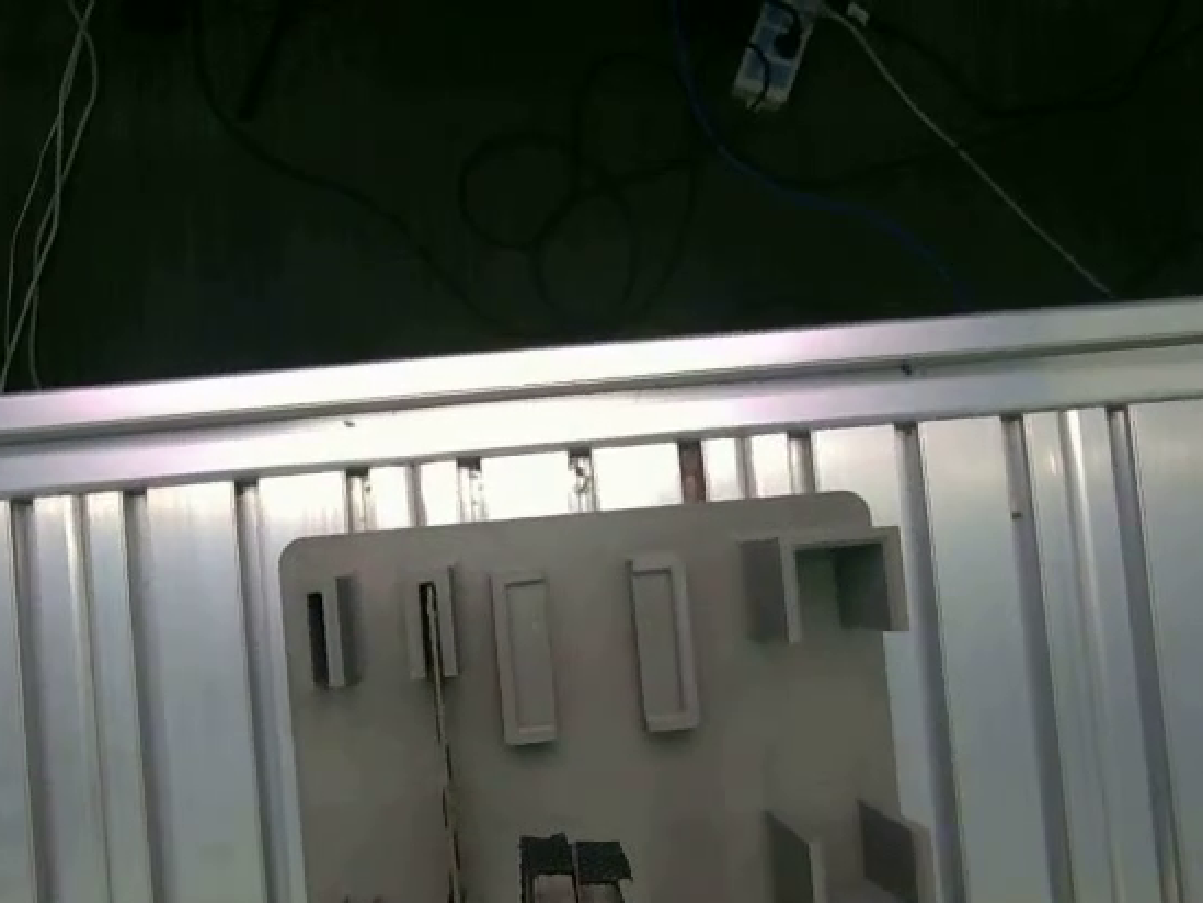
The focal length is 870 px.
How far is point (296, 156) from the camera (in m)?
1.15
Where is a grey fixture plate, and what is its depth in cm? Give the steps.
Pixel: (649, 702)
Opposite edges: (299, 764), (887, 716)
Apparent span = √((887 - 299)² + (764 - 716)²) = 590 px
Real span ≈ 20.4 cm
Distance from the camera = focal length × real span / apparent span = 870 × 20.4 / 590 = 30.1 cm
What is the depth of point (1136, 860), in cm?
30.9
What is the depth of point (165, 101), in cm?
115.6
